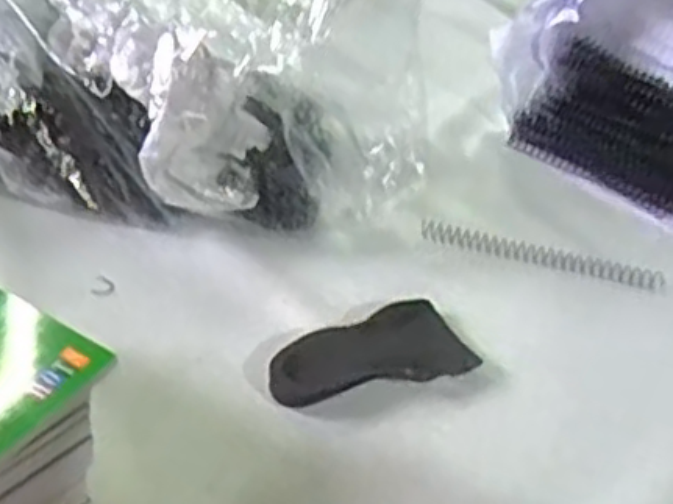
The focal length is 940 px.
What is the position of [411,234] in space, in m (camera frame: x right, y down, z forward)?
(0.050, -0.011, 0.625)

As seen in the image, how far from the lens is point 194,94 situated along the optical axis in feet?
1.77

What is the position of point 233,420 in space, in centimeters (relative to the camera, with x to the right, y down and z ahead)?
(-5.5, 8.9, 49.4)

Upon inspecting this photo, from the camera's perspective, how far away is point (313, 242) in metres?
0.60

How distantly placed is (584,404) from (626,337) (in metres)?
0.07

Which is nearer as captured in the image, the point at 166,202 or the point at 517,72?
the point at 166,202

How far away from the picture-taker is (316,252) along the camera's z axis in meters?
0.60

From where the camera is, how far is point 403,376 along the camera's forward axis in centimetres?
51.7

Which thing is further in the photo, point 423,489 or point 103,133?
point 103,133

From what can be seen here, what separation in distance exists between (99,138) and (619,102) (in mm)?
396

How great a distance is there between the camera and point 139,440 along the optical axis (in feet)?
1.57

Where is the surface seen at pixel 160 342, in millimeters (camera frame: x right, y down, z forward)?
(-102, 52, 536)

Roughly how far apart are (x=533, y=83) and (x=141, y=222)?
338 mm

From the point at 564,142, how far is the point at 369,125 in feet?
0.56

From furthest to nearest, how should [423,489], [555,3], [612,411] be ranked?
[555,3] → [612,411] → [423,489]

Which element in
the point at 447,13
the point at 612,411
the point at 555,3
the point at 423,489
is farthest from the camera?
the point at 447,13

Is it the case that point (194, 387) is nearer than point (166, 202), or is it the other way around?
point (194, 387)

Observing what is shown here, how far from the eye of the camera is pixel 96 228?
1.973ft

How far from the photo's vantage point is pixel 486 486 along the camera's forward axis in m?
0.48

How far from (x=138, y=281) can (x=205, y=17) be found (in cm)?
16.4

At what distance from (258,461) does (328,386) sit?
59 millimetres

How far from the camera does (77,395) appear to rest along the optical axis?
0.41 m

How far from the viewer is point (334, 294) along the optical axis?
58.1 cm
